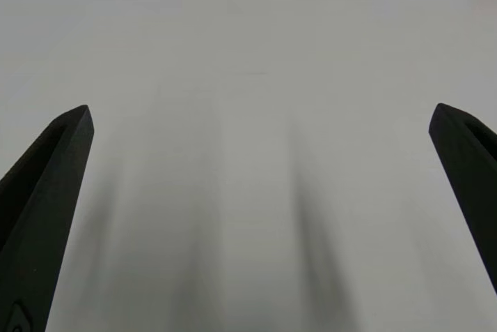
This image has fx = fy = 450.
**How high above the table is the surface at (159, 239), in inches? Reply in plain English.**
The surface at (159, 239) is 0.0 in above the table.

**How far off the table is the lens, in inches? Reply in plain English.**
The lens's height over the table is 7.3 in.

